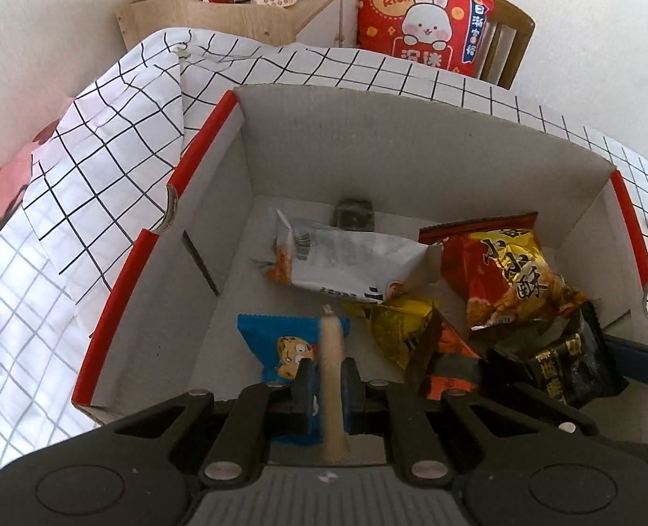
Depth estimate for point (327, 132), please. 22.9 cm
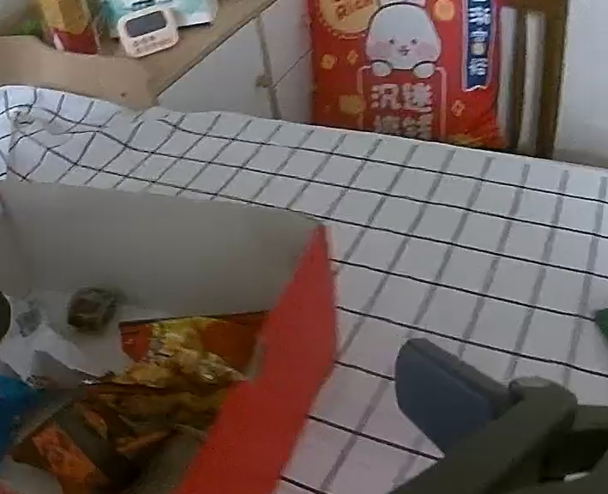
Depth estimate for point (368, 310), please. 45.9 cm
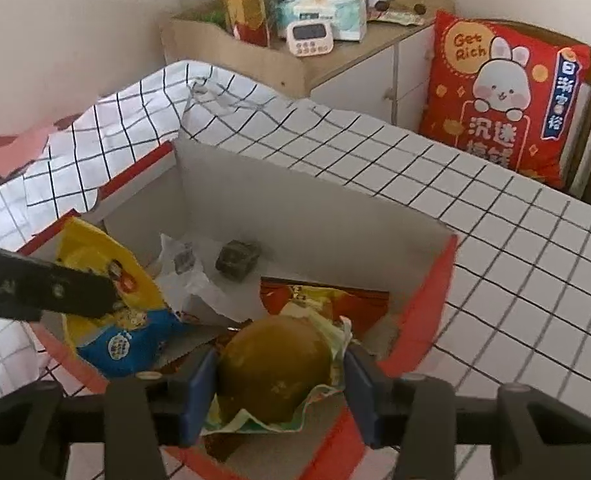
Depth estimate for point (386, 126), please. 63.0 cm
